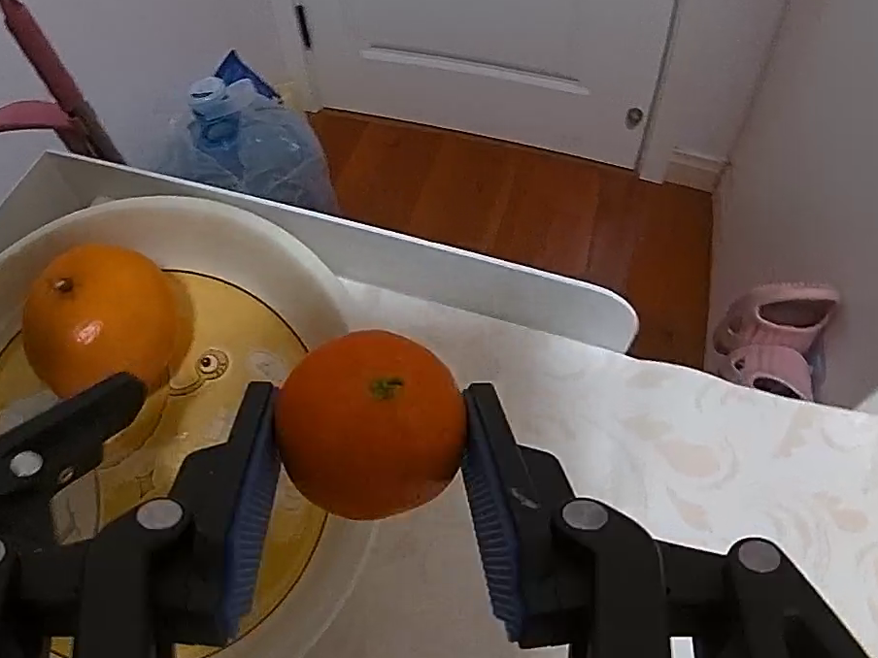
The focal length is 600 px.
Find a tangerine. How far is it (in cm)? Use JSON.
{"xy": [372, 414], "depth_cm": 9.8}
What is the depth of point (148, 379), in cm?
19.5
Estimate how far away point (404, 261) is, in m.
0.209
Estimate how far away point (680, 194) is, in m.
1.165
